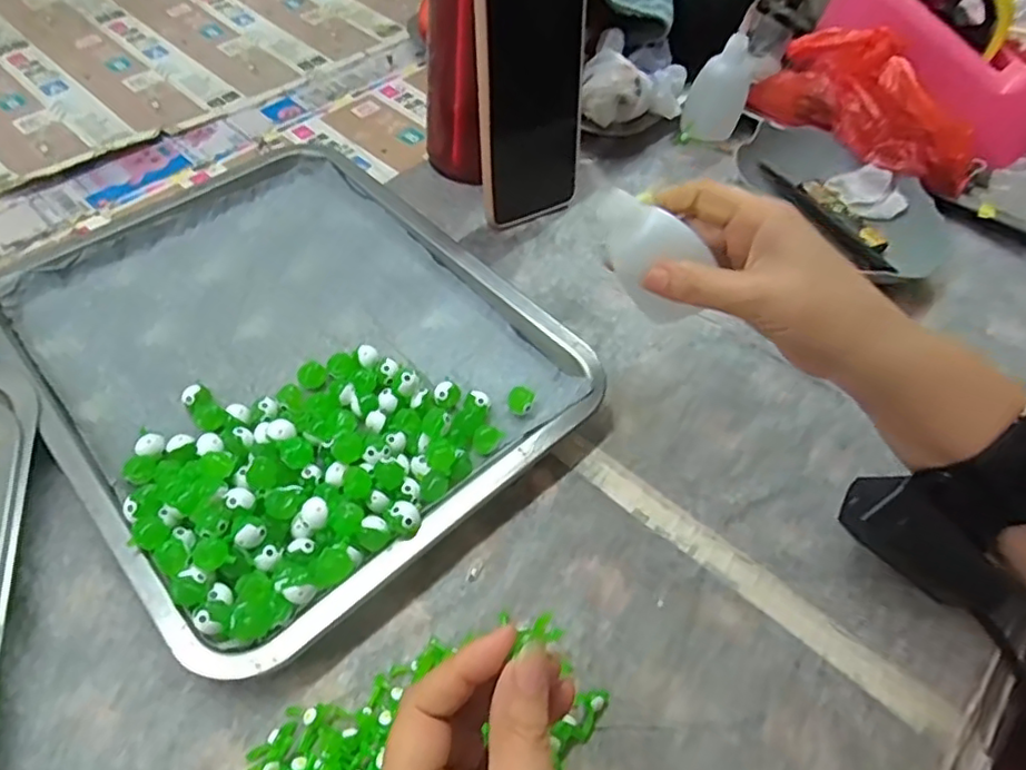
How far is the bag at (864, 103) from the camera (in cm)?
49.6
